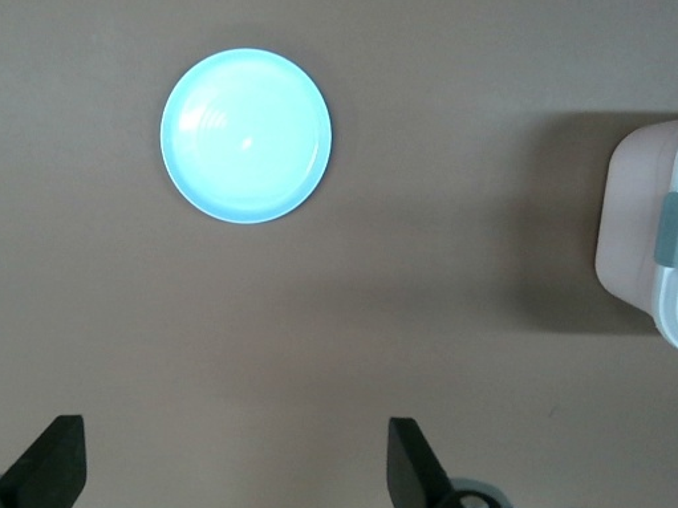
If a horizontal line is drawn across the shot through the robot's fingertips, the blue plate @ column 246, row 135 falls above it.
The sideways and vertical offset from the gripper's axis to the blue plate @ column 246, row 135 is 0.015 m left and 0.155 m up.
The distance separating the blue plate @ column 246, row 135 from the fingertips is 0.448 m.
